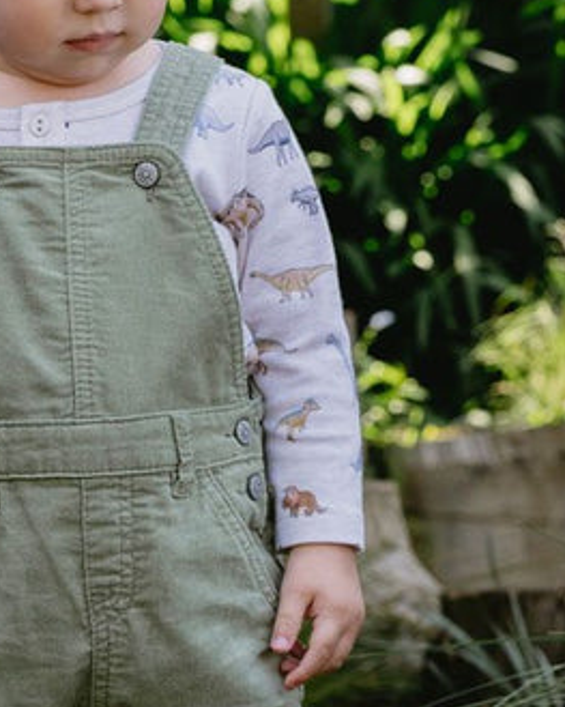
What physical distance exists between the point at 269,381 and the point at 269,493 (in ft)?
0.40

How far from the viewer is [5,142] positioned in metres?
2.32

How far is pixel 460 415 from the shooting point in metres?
6.02

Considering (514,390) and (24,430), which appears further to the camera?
(514,390)

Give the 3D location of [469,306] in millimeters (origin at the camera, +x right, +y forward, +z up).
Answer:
(501, 6065, 126)

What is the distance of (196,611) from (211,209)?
16.7 inches

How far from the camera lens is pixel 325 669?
2.37 m

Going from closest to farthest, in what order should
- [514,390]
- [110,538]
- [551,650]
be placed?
[110,538]
[551,650]
[514,390]

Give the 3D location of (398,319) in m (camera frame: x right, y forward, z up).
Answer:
(0.32, 6.18, 0.09)

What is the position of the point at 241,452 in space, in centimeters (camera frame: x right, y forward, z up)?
(-4, 234, -10)

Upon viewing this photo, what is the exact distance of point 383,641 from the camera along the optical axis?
4.61m

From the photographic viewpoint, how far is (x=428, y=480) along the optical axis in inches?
204

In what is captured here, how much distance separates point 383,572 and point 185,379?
261 centimetres

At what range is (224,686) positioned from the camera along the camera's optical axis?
2.29m

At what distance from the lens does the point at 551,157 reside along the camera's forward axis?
6634mm

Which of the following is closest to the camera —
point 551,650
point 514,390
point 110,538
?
point 110,538

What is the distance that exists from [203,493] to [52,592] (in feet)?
0.61

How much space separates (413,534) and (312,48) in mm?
1834

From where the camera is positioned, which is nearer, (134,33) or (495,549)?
(134,33)

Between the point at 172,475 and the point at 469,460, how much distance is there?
9.79 ft

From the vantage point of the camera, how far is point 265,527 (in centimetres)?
241

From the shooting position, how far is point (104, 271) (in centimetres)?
228

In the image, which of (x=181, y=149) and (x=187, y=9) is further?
(x=187, y=9)
